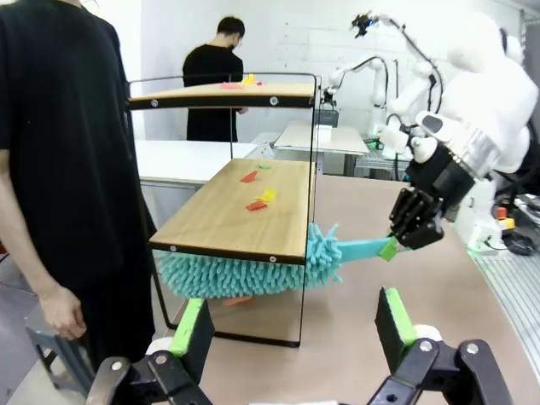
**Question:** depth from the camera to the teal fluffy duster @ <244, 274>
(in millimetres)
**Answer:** Around 412 millimetres.

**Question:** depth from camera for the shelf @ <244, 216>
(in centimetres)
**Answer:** Depth: 44.7 centimetres.

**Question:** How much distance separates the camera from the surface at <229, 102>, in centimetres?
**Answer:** Approximately 29.2 centimetres.

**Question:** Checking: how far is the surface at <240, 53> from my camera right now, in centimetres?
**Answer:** Estimated at 325.5 centimetres.

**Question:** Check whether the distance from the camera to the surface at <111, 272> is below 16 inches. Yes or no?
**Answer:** no

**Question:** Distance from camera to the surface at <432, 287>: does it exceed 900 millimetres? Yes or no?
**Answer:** no

